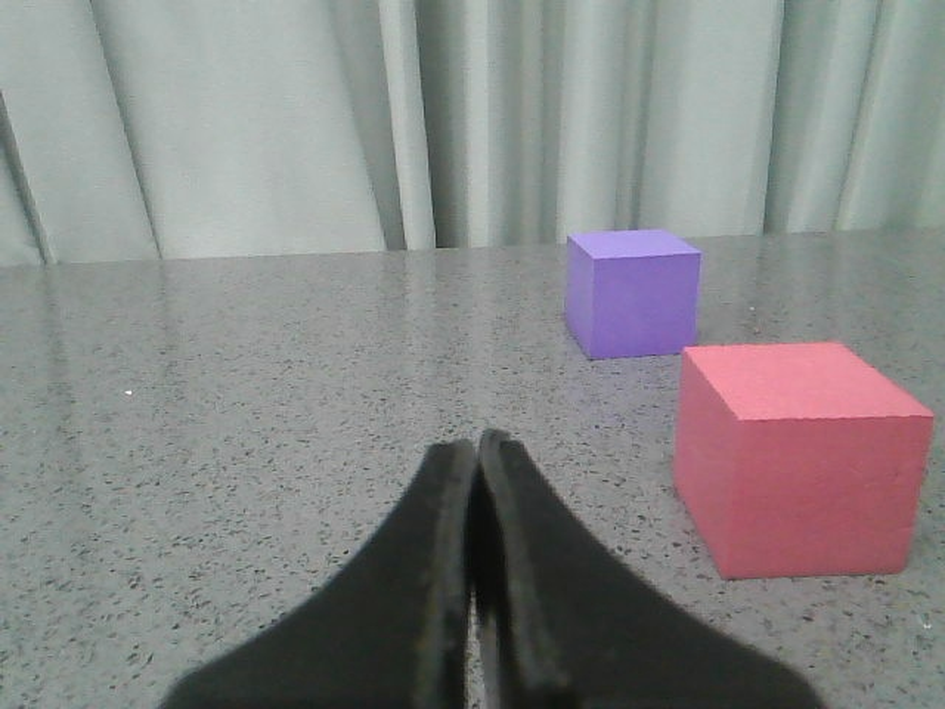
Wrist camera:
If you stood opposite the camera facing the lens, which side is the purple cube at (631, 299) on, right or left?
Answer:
left
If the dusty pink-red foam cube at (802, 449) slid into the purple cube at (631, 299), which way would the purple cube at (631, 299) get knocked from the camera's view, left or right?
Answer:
left
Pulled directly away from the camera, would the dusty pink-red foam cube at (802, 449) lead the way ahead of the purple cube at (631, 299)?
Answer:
no
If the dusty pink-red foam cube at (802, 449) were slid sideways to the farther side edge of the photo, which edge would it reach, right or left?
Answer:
left
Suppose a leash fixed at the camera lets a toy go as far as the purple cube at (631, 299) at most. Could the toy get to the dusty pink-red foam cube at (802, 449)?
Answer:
yes
